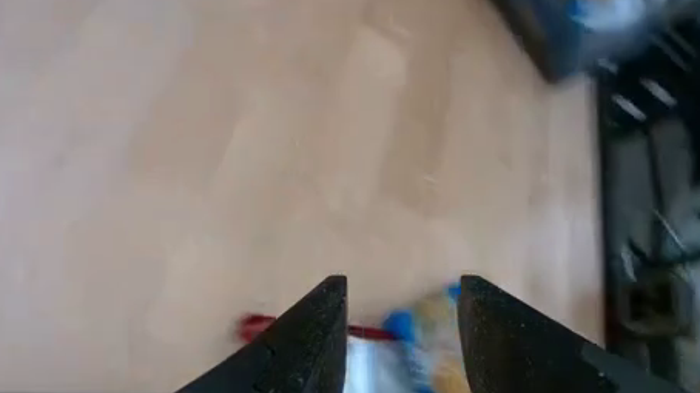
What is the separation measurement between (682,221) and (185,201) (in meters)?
2.41

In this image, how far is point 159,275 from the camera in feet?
0.76

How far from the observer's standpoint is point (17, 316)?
19.8 cm

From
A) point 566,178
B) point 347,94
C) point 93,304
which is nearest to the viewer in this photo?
point 93,304

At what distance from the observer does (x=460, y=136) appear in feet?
1.28

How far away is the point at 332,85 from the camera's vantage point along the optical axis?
0.34 m

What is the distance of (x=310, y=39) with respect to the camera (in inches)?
13.52

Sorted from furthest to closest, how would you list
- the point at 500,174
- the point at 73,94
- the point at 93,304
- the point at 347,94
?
the point at 500,174
the point at 347,94
the point at 73,94
the point at 93,304

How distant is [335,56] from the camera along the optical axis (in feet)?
1.15

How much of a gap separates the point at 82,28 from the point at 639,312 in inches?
16.93

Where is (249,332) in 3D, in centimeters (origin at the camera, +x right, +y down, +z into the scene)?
(-4.9, 6.6, 24.3)

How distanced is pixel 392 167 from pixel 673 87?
571 mm

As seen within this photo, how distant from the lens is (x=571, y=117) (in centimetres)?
50.2

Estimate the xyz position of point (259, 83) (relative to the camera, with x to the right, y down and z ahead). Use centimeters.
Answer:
(-5.5, -6.8, 30.6)

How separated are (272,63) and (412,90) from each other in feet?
0.38

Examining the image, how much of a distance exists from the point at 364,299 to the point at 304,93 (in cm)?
13.6

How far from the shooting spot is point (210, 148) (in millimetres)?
272

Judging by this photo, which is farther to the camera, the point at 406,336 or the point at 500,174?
the point at 500,174

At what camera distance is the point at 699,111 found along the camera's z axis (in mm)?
720

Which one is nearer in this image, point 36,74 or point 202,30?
point 36,74

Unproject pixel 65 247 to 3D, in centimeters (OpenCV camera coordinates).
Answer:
(-12.4, 2.2, 21.6)

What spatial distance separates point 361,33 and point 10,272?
0.895 feet
